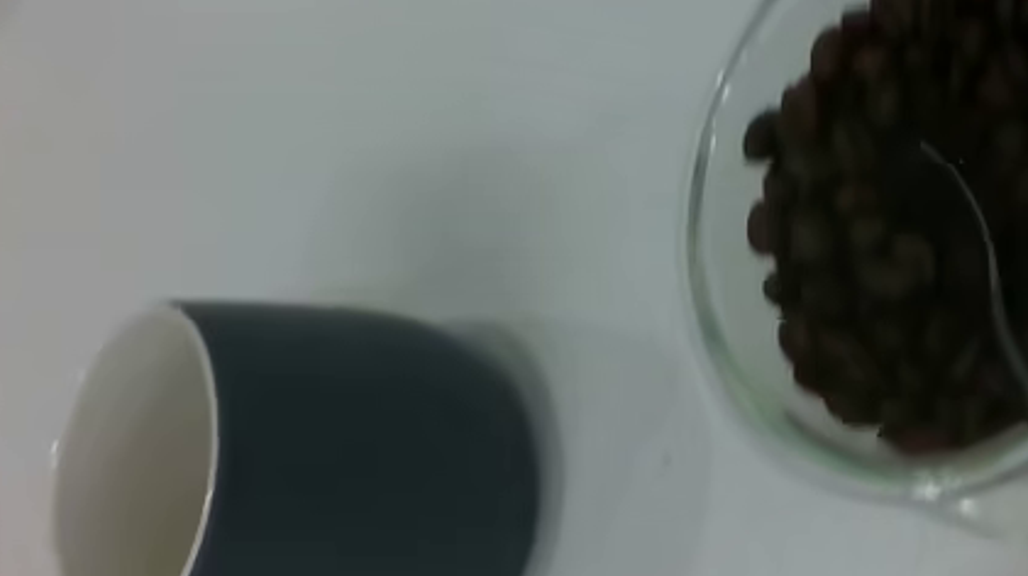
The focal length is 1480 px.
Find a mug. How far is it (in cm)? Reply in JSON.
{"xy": [296, 489], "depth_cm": 31.2}
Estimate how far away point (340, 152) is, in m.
0.454
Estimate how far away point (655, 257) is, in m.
0.347
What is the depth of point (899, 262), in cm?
21.2
